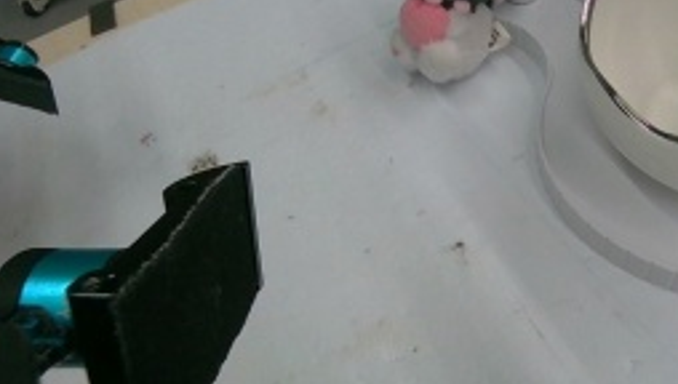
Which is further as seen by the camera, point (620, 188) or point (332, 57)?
point (332, 57)

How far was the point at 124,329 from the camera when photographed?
2.73 inches

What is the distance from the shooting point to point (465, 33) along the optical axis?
29.6cm

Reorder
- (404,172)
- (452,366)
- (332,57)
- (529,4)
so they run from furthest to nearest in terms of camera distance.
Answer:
(332,57) → (529,4) → (404,172) → (452,366)

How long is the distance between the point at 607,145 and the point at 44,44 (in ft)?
1.492

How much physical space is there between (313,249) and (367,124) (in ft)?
0.269

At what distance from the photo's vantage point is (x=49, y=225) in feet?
1.145

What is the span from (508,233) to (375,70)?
0.142m

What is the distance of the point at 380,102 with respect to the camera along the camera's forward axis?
0.333 metres

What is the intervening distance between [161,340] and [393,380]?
17.4 centimetres

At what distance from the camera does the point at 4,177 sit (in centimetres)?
38.7

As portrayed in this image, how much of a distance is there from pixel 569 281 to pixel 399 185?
0.097m

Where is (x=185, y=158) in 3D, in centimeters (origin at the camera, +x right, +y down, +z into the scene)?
(-8.7, -2.0, 35.0)

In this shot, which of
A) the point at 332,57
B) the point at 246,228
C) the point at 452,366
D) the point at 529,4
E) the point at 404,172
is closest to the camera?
the point at 246,228

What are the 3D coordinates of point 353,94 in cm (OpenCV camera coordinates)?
(0.9, -5.8, 34.3)

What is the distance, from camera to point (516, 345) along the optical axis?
22.8cm

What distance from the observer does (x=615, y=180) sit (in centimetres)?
23.7

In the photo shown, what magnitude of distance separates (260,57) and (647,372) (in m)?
0.294

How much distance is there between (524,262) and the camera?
0.810 ft

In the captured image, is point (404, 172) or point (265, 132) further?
point (265, 132)

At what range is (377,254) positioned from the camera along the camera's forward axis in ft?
0.892

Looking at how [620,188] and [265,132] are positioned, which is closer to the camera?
[620,188]

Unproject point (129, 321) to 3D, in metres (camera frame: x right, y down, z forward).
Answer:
(-0.023, 0.015, 0.070)
